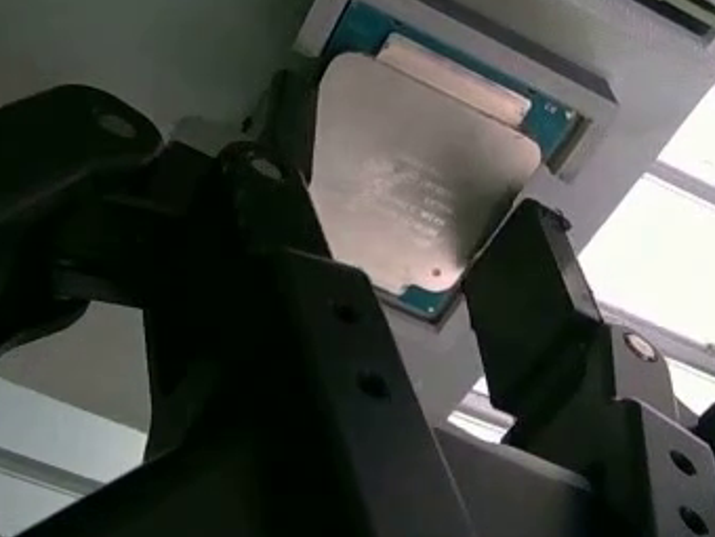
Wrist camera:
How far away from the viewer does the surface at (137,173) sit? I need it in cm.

10.6

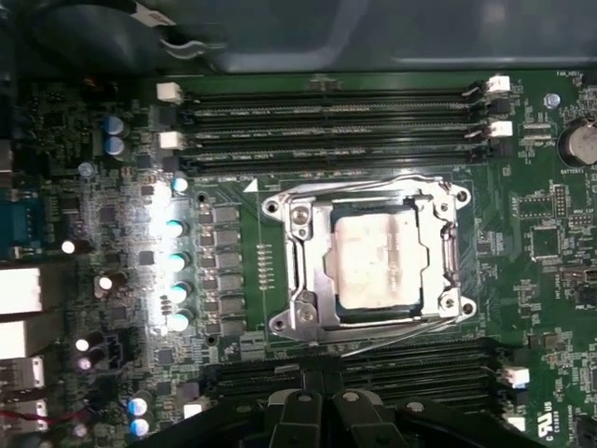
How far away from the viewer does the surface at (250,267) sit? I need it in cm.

17.5

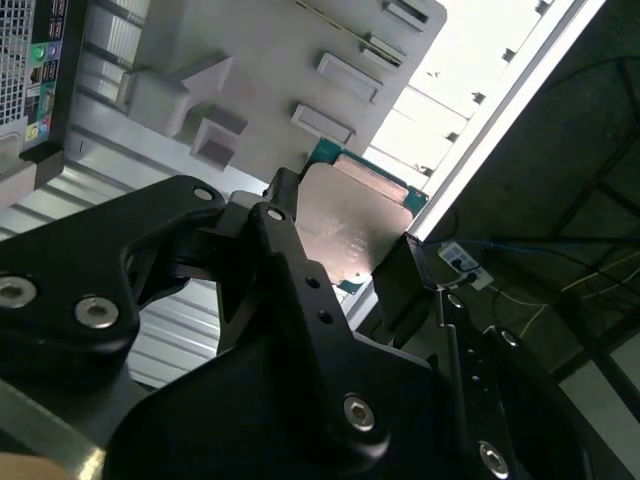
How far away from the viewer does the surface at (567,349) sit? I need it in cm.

162.1

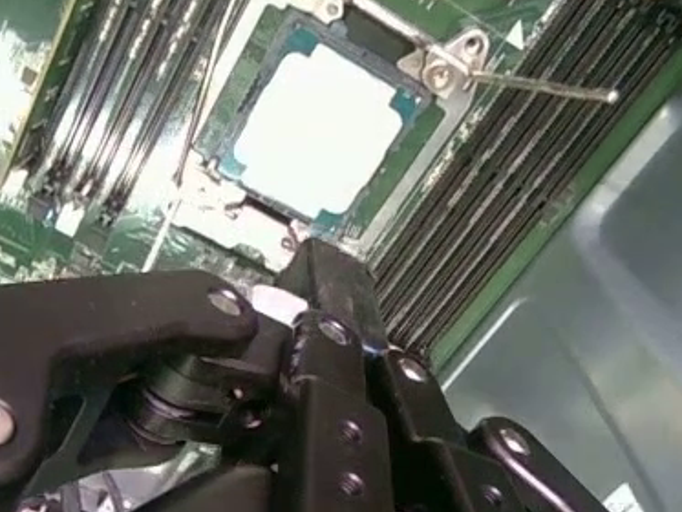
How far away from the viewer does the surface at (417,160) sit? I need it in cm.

24.8

